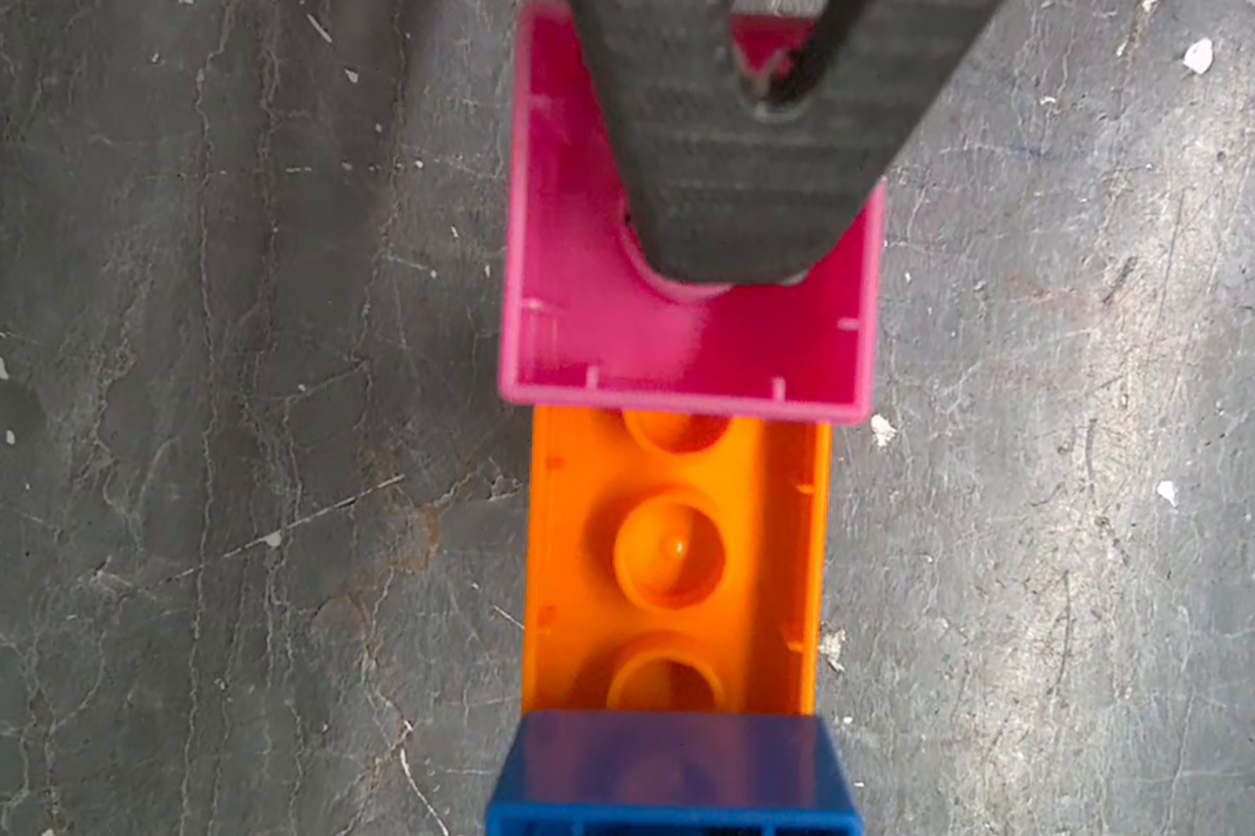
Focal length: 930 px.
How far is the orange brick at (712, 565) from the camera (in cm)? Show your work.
Actual size ≈ 3.1 cm
Endpoints: (528, 557), (820, 571)
Size in pixels = √((820 - 528)² + (571 - 557)²) = 292 px
Depth = focal length × actual size / size in pixels = 930 × 3.1 / 292 = 9.9 cm
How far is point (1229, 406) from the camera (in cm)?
22.7
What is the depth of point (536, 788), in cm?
8.2
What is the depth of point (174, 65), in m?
0.22
